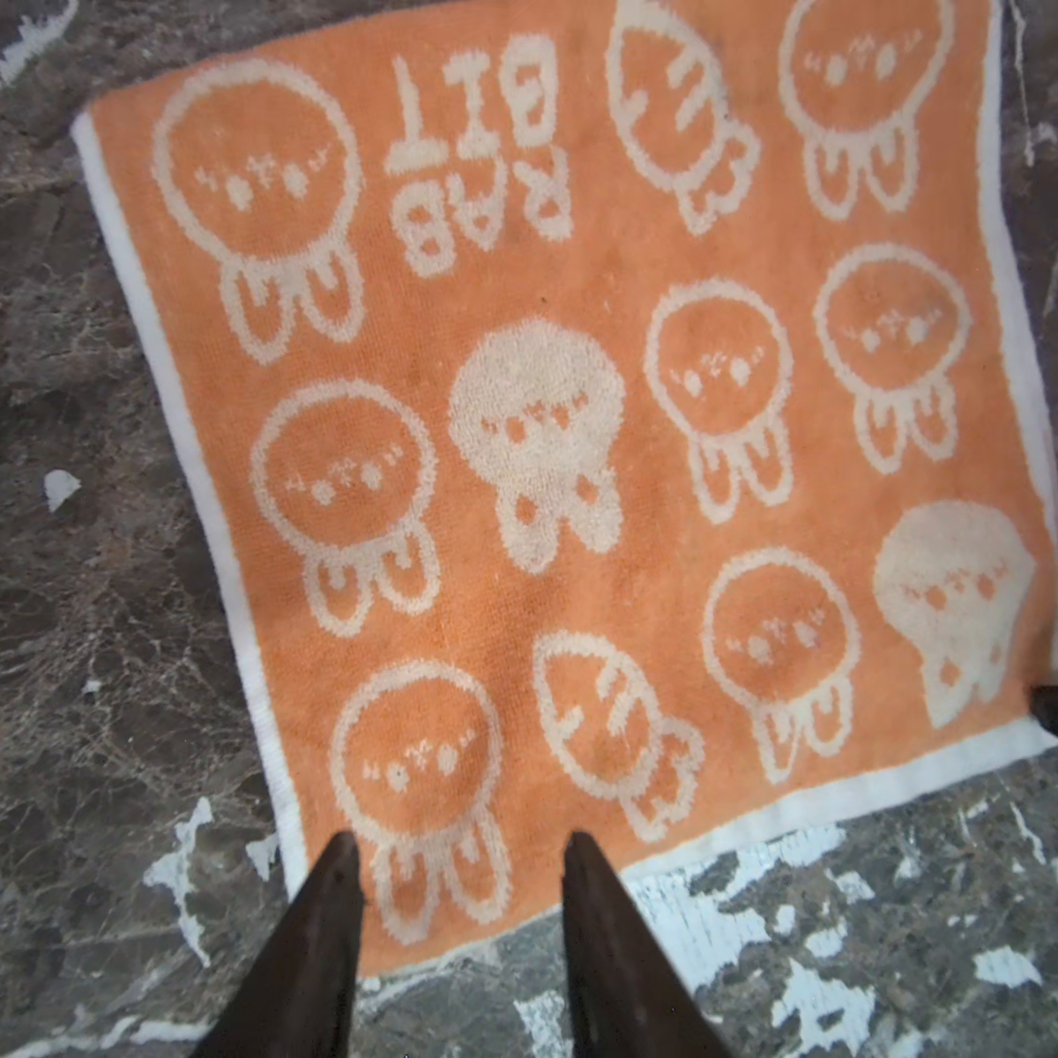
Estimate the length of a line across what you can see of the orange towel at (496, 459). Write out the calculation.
Actual size: about 26.9 cm
Opposite edges: (209, 541), (1023, 310)
Size in pixels = sqrt((1023 - 209)^2 + (541 - 310)^2) = 846 px
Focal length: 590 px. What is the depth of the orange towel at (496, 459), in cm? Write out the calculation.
Depth = focal length * actual size / size in pixels = 590 * 26.9 / 846 = 18.8 cm
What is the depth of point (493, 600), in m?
0.172
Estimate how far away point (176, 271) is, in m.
0.163
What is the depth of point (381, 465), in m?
0.169
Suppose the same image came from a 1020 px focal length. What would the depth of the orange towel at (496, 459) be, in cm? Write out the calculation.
Depth = focal length * actual size / size in pixels = 1020 * 26.9 / 846 = 32.4 cm
